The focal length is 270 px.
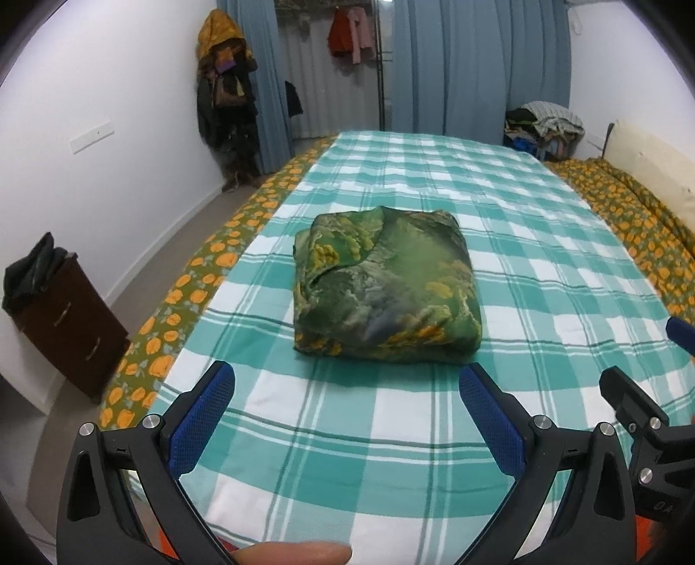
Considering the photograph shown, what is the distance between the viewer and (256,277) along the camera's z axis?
20.99 inches

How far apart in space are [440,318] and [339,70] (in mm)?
3986

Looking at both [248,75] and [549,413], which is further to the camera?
[248,75]

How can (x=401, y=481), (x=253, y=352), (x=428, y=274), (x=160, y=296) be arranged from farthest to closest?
1. (x=160, y=296)
2. (x=253, y=352)
3. (x=428, y=274)
4. (x=401, y=481)

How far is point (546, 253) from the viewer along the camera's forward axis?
554 mm

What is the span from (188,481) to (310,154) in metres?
1.291

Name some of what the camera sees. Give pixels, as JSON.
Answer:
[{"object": "dark wooden cabinet", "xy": [74, 330]}]

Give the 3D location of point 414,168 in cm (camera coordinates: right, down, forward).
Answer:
(27.6, -47.4, 96.6)

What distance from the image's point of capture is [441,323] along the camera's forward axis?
0.299m

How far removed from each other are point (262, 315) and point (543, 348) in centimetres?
49.7

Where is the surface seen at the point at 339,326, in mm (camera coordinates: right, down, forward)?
(-7, 43, 304)

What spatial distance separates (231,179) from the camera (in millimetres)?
2279

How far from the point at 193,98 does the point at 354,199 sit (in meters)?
2.024

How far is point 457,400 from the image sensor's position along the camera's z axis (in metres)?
0.317

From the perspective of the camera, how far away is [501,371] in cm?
33.9

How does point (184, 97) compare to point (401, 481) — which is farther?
point (184, 97)

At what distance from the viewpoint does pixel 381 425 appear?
0.997 feet

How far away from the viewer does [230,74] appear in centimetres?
144.2
